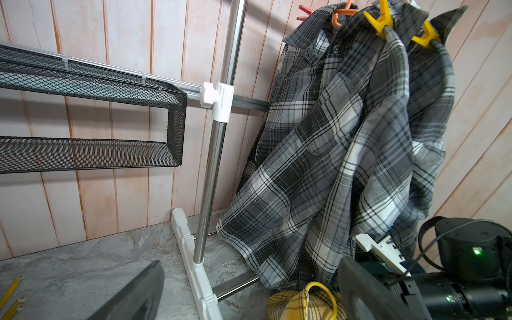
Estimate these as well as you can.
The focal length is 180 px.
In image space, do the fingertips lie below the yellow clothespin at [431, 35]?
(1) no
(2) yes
(2) yes
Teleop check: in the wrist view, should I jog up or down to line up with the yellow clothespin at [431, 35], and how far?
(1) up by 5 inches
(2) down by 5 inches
(1) up by 5 inches
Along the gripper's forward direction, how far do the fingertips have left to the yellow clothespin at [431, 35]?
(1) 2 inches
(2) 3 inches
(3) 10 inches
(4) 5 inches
(3) 10 inches
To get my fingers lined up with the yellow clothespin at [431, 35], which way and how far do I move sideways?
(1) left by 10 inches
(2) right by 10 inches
(2) right by 10 inches
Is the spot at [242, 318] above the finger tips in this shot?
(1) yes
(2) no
(2) no
